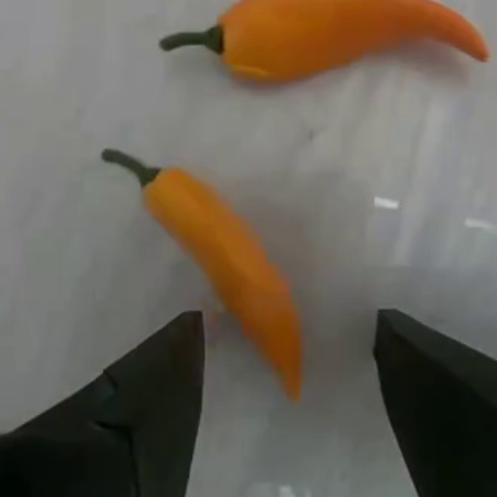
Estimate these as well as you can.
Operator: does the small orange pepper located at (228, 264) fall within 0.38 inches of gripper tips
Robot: no
